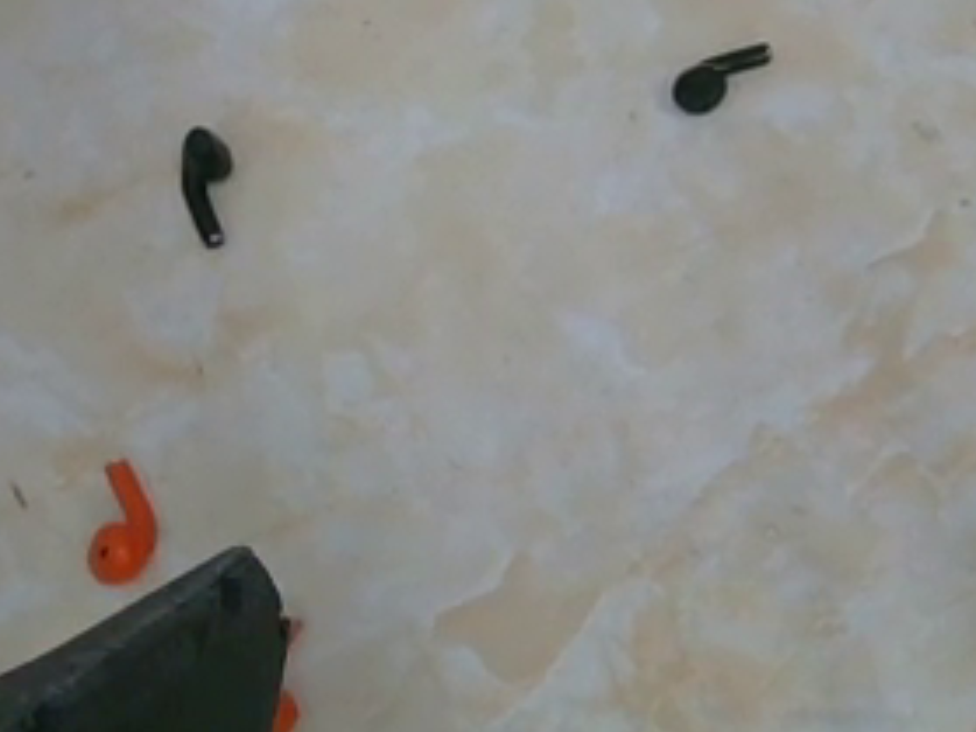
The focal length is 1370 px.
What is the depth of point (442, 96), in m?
0.387
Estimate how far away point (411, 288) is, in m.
0.371
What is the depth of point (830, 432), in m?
0.361
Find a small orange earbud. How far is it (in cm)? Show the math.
Location: (117, 548)
Opposite edges: (114, 582), (136, 479)
Size in the image = sqrt((136 - 114)**2 + (582 - 479)**2) = 105 px
True size ~ 2.7 cm
Distance from the camera = focal length * true size / size in the image = 1370 * 2.7 / 105 = 35.2 cm
